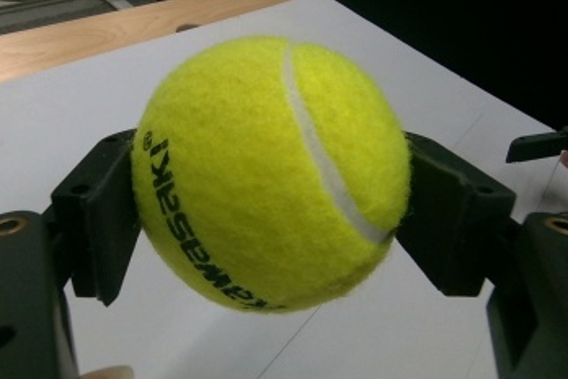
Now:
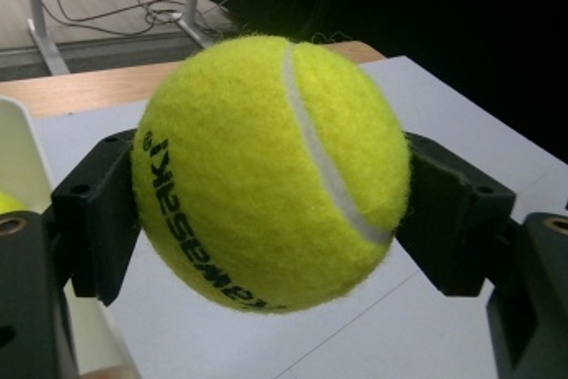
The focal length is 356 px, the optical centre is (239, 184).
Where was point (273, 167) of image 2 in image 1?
moved
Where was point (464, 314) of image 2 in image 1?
[402, 326]
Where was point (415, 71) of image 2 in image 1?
[336, 9]
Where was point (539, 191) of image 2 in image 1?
[475, 139]
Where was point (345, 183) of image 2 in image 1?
moved
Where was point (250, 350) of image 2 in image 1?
out of view
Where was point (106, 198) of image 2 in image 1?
on the gripper
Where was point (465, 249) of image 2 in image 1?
on the gripper
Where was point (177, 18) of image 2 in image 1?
out of view
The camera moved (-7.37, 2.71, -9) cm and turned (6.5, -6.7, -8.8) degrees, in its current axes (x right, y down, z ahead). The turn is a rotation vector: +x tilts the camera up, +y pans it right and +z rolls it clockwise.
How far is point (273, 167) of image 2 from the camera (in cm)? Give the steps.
In image 1: it moved, so can't triangulate
Depth ≈ 5.6 cm
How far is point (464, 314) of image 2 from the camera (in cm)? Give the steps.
In image 1: (402, 326)
Lens distortion: small
Without the rotation = (402, 326) rotated by (-6.5, 6.7, 8.8) degrees = (437, 416)
Disparity in y = 416 − 314 = 102 px
Pixels from centre = 416 − 184 = 232 px
Depth = (focal length × move down − pixels from centre × move ahead) / disparity = (356 × 2.71 − 232 × (-9)) / 102 = (964.76 − (-2088)) / 102 = 3052.76 / 102 = 29.9 cm
